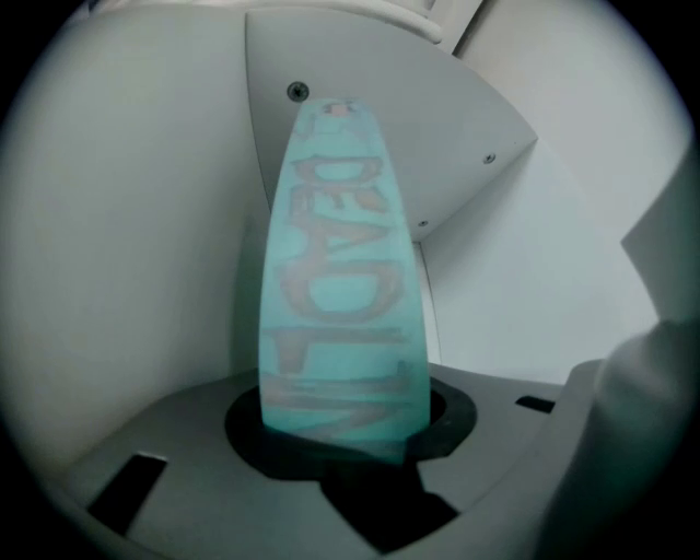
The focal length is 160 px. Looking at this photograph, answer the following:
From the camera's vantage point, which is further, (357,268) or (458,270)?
(458,270)

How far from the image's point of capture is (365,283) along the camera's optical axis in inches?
2.83

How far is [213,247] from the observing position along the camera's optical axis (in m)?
0.063

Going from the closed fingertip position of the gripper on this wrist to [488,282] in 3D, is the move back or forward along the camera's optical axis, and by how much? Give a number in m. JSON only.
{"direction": "forward", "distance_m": 0.058}

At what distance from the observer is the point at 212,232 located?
0.061 m

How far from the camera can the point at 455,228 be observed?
212mm

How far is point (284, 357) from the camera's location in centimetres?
6.4

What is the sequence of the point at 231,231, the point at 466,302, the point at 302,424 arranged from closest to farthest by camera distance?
the point at 302,424 < the point at 231,231 < the point at 466,302

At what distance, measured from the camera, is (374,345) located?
66 mm

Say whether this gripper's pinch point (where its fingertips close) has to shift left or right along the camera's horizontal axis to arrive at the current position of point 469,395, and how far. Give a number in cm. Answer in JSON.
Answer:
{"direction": "right", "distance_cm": 4.9}

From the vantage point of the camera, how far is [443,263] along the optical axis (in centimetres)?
24.0

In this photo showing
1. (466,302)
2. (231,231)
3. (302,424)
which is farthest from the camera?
(466,302)

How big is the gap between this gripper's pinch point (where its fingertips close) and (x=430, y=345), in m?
0.187

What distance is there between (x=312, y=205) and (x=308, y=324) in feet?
0.194

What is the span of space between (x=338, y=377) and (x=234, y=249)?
0.296 ft

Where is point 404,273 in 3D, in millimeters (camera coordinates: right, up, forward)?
(25, 2, 71)

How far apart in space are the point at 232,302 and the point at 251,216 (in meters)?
0.067

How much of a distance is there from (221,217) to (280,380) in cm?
8.2

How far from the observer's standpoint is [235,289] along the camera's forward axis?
0.089 metres

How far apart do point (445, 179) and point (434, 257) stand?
5.38 inches

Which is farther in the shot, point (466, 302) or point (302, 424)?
point (466, 302)

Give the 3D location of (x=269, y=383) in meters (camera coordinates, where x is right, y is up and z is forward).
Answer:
(-0.035, -0.046, 0.061)

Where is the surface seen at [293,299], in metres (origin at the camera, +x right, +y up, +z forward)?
(-0.024, -0.009, 0.070)

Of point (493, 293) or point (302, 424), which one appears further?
point (493, 293)

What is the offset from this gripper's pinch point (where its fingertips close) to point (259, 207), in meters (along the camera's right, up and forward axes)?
(-0.086, 0.117, 0.019)

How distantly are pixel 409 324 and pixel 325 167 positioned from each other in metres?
0.097

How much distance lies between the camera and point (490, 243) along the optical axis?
6.42 inches
